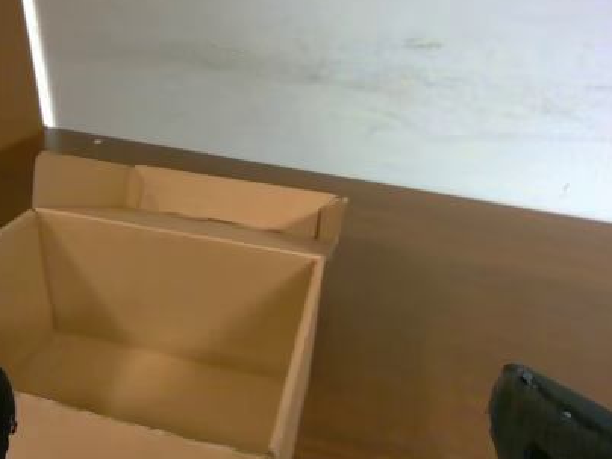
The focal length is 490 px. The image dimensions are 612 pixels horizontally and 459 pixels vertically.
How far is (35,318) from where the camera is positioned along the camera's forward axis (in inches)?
12.33

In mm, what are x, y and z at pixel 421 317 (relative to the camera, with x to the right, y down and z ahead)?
(91, 69, 403)

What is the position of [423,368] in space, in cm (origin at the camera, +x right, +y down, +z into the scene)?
(8.0, 9.7, 35.4)

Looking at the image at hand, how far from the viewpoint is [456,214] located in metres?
0.57

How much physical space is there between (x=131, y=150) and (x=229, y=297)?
44.0 centimetres

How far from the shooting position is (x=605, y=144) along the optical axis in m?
0.55

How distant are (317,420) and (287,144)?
411 mm

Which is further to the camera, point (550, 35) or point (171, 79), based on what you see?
point (171, 79)

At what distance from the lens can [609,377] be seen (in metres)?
0.36

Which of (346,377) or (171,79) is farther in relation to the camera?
(171,79)

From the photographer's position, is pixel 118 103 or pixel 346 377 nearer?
pixel 346 377

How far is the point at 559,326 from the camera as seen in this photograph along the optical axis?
0.41m

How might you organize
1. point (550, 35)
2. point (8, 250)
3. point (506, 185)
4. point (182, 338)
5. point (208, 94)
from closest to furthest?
point (8, 250)
point (182, 338)
point (550, 35)
point (506, 185)
point (208, 94)

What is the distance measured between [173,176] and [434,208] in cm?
30.6

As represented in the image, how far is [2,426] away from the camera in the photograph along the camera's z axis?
88 mm

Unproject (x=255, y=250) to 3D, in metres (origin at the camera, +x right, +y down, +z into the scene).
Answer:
(-0.030, 0.012, 0.285)

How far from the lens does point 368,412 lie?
31.6 centimetres

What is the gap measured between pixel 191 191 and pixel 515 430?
360 mm

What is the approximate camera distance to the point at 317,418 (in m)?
0.31

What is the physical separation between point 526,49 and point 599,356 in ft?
1.04

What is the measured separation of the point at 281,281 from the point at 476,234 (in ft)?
1.02

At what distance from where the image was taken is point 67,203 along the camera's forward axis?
338 millimetres

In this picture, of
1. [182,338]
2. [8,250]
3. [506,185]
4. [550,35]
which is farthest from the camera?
[506,185]
